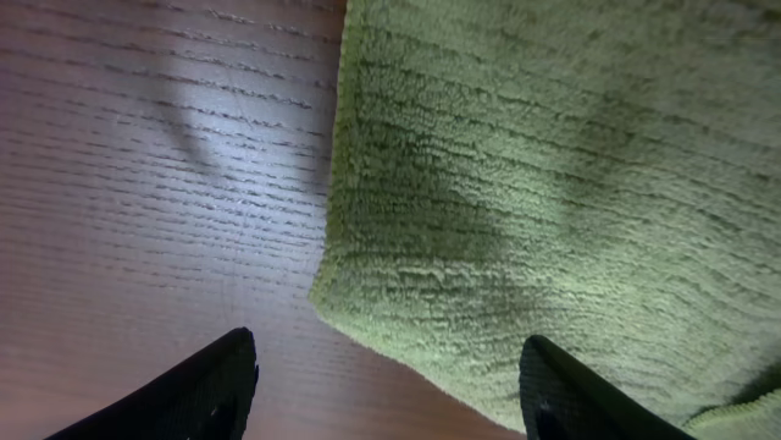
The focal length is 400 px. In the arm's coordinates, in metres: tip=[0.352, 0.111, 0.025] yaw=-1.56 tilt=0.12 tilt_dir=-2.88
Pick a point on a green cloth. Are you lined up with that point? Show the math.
Green cloth: pixel (554, 201)
Spot straight below the gripper: (383, 267)
Error right in the picture ≈ 0.048 m
Error up in the picture ≈ 0.025 m
Picture right, in the arm's axes = (cos(yaw), sin(yaw)) = (cos(-1.56), sin(-1.56)) = (0.011, -1.000)
Picture up, in the arm's axes = (-sin(yaw), cos(yaw)) = (1.000, 0.011)
Move = error right · picture right + error up · picture up = 0.048 · (0.011, -1.000) + 0.025 · (1.000, 0.011) = (0.026, -0.048) m
Goal = tip + move = (0.352, 0.111) + (0.026, -0.048) = (0.378, 0.063) m
Length of the move = √(0.026² + (-0.048)²) = 0.055 m
Lined up (within 0.02 m)? 0.055 ≥ 0.02, so no
